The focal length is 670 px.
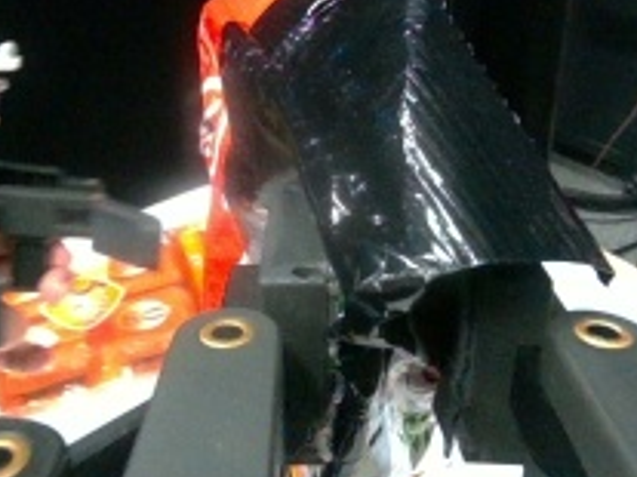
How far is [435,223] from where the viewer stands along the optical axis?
8.4cm

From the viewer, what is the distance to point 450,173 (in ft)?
0.291

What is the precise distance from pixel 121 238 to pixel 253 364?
0.232 m

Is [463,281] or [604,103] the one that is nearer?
[463,281]

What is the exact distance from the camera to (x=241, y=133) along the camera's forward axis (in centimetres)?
14.0

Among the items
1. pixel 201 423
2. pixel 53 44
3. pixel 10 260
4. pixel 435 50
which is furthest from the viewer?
pixel 53 44

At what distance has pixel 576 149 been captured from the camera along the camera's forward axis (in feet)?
5.542

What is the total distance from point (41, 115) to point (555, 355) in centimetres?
122.5

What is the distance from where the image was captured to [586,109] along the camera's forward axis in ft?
5.290

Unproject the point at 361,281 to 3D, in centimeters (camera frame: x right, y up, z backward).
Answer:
(0.5, -0.5, -8.1)

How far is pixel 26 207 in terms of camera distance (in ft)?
0.932

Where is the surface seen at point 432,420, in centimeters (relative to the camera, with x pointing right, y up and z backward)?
(1.7, -2.6, -9.9)

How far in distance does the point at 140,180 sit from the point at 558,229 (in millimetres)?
1308

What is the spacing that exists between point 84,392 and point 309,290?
1.401 ft

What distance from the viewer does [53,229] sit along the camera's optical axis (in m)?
0.287

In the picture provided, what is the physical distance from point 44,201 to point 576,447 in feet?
0.860

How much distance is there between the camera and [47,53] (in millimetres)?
1118

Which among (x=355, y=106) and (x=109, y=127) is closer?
(x=355, y=106)

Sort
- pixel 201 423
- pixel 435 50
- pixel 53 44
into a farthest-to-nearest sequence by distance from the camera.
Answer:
pixel 53 44 > pixel 435 50 > pixel 201 423

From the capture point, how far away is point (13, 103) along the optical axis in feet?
3.692

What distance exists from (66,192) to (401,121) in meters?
0.235

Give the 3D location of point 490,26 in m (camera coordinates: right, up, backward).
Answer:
(0.419, 0.518, -1.603)
